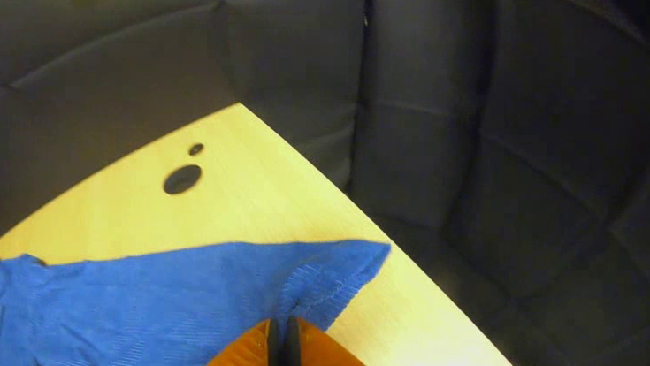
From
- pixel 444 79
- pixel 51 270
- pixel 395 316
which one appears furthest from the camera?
pixel 444 79

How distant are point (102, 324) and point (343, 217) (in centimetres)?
24.6

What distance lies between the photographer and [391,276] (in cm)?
18.9

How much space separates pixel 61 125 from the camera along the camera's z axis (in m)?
0.264

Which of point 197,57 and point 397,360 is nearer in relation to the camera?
point 397,360

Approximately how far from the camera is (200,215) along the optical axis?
0.838 feet

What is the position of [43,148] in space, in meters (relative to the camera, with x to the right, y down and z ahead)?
(-0.406, -0.079, 0.258)

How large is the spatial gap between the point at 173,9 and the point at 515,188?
2.276 feet

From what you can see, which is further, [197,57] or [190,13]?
[197,57]

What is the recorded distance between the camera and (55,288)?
17.8 centimetres

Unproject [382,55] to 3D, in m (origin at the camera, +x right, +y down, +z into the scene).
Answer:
(0.127, -0.298, 0.520)

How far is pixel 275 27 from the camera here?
0.400 m

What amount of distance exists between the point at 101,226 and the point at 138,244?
8.1 cm

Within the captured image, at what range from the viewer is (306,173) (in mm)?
289

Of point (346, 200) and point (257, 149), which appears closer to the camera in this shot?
point (346, 200)

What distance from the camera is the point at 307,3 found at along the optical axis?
39.8 cm

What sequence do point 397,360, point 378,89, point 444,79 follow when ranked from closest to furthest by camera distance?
1. point 397,360
2. point 444,79
3. point 378,89

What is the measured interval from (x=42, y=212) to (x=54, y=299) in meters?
0.234

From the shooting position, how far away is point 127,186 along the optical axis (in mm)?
307

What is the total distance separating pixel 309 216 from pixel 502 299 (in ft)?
2.251

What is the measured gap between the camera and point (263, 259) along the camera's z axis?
0.211m

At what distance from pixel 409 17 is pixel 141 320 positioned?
25.03 inches

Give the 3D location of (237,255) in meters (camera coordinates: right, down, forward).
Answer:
(-0.071, 0.067, 0.215)
